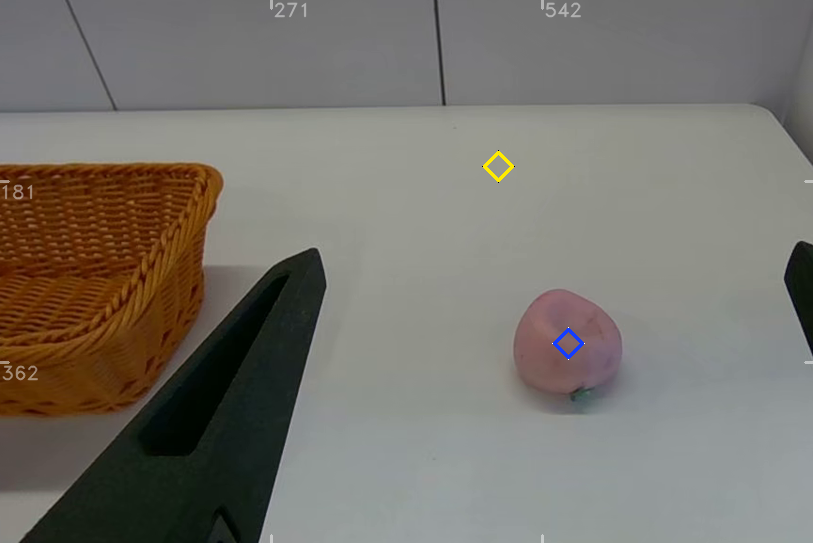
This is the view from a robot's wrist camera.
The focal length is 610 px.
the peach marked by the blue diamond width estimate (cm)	5.9
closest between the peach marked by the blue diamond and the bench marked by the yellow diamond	peach
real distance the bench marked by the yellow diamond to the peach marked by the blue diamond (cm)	30.2
